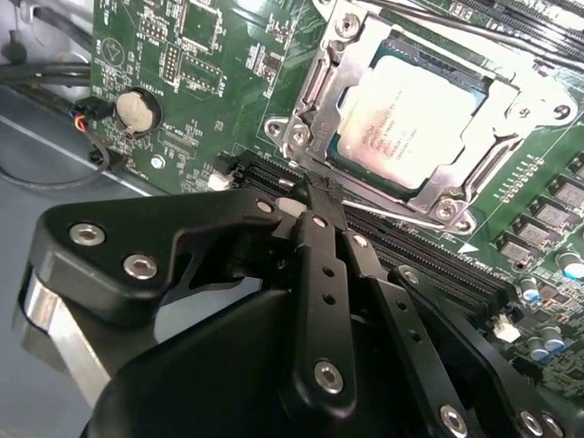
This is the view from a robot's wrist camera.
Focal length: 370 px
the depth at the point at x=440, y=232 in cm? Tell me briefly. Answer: Roughly 16.7 cm.
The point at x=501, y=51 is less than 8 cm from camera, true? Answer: no
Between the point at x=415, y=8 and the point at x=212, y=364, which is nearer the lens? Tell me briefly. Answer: The point at x=212, y=364, by the look of it.
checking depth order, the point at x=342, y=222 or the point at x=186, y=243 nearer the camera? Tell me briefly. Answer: The point at x=186, y=243, it seems.
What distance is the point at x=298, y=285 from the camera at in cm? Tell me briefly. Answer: I'd estimate 8.6 cm.
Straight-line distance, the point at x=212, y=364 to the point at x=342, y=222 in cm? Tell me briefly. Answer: Just about 8.0 cm.
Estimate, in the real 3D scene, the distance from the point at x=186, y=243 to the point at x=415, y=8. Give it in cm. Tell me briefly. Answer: About 11.0 cm, straight-line.
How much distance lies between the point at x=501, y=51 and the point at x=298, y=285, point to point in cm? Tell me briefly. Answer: Around 10.8 cm, point to point.
